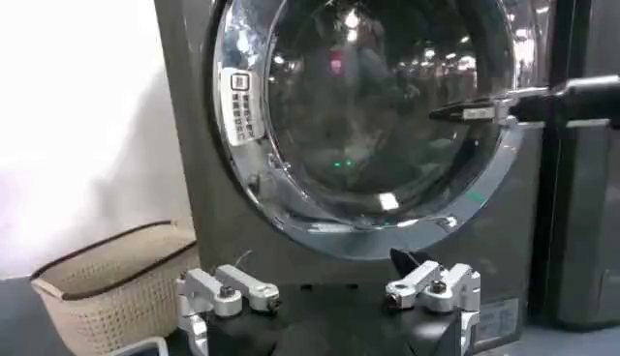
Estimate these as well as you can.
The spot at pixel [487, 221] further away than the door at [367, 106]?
yes

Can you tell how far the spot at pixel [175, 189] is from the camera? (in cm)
122.1

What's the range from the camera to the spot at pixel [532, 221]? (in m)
0.665

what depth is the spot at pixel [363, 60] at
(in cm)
53.6

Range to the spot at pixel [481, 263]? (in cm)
65.7

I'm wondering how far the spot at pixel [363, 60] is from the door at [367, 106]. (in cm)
7.7

